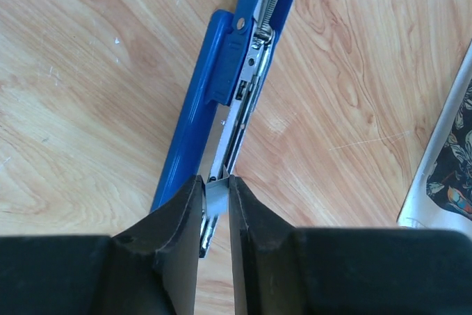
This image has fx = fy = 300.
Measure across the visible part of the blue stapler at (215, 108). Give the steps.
Actual span ~ 3.9 cm
Edge pixels: (184, 98), (249, 119)
Apparent span = sqrt((249 - 184)**2 + (119 - 98)**2) = 68 px
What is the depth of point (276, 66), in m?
0.200
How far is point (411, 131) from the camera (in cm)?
33.1
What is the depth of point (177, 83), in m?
0.169
